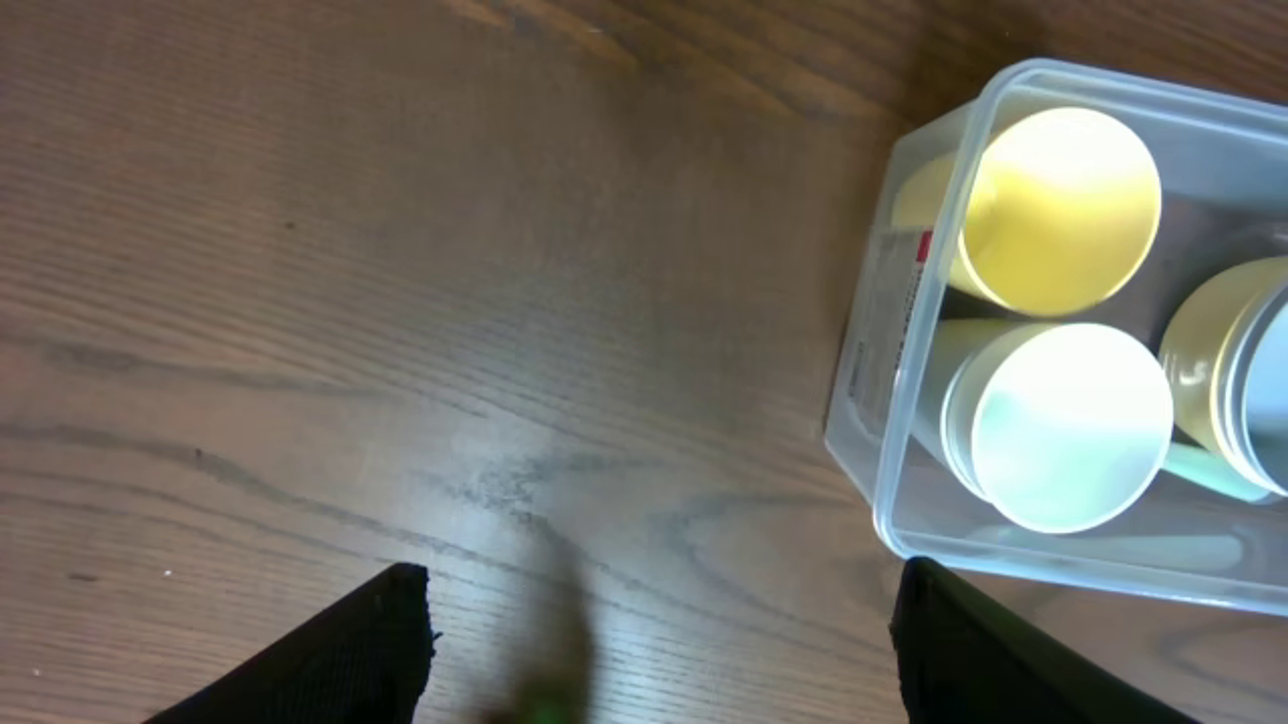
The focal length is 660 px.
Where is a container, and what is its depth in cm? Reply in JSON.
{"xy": [1214, 133], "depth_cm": 24.2}
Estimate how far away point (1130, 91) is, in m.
0.22
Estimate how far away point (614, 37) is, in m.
0.30
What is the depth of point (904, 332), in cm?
23.9
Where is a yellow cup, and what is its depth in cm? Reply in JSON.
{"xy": [1067, 194], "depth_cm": 27.0}
